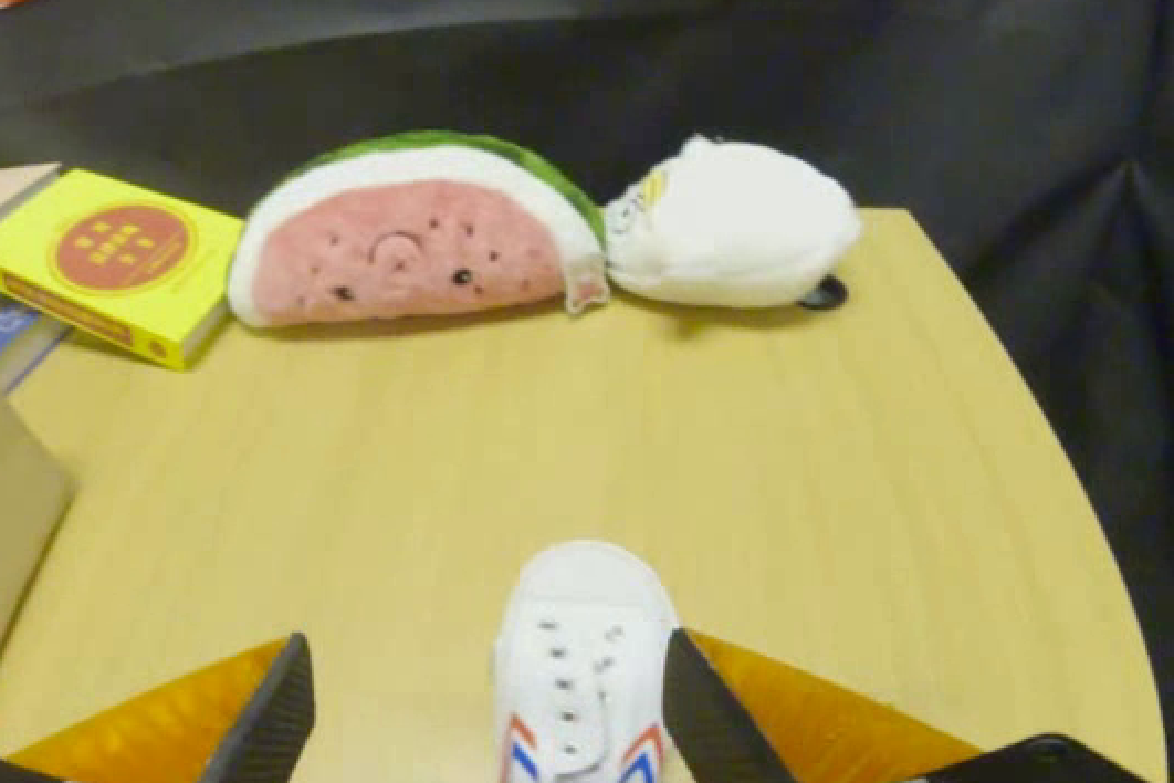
To crop the white canvas shoe out of the photo while keeping the watermelon-slice plush, which edge should you trim from: bottom or top?
Answer: Bottom
To bring the camera into contact with one of the white canvas shoe or the watermelon-slice plush, which needs more travel?
Answer: The watermelon-slice plush
In a photo editor, should I drag the watermelon-slice plush left or right to bring it horizontally closer to the white plush dumpling?
Answer: Right
To push the watermelon-slice plush toward the white plush dumpling, which side of the watermelon-slice plush does my hand go on, right or left, from the camera's view?
Answer: Left
If each half of the frame held a separate inventory, which half's inventory, right or left, would be missing the yellow carton @ column 105, row 251?
Answer: Right
If both were identical tools, which would look larger to this wrist camera, the white canvas shoe or the watermelon-slice plush?
Answer: The white canvas shoe
